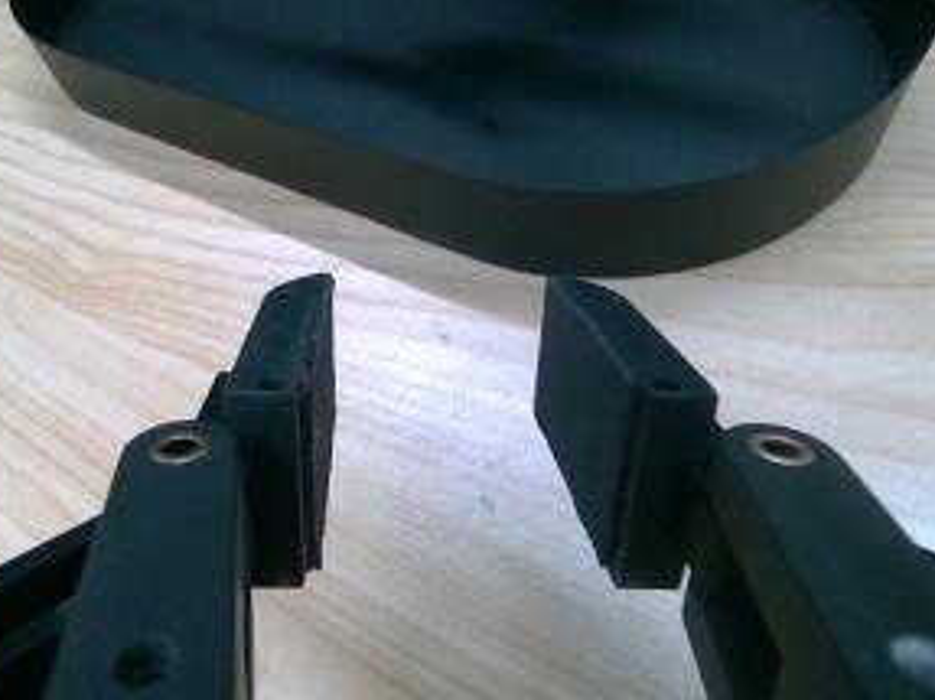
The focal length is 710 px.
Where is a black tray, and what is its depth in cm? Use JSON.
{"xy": [591, 96], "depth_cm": 20.2}
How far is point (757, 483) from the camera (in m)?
0.064
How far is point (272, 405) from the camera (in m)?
0.073
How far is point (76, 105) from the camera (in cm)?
25.0
